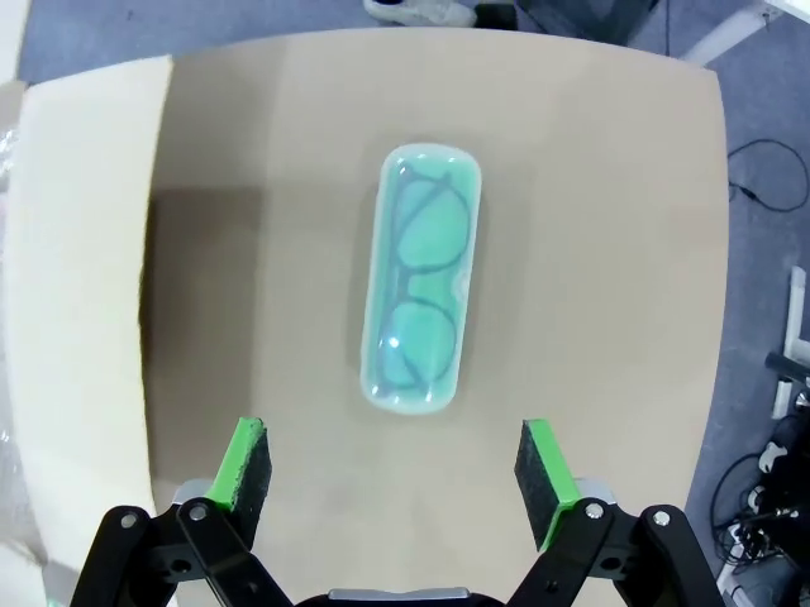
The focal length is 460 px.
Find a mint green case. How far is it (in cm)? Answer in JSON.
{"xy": [428, 196], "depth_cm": 26.4}
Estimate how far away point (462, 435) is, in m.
0.304
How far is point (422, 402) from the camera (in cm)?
28.8
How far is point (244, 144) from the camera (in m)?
0.286
